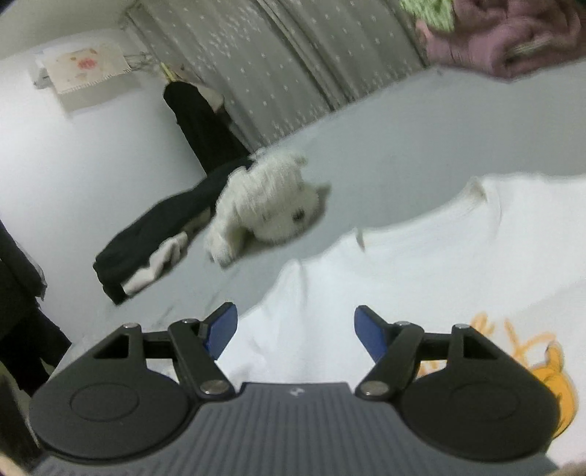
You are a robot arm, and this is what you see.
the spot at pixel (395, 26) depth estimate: 53 inches.
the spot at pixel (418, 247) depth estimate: 9 inches.
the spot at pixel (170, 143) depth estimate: 77 inches.
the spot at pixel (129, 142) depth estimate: 65 inches.
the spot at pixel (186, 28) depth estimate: 64 inches.
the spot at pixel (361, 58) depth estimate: 62 inches.
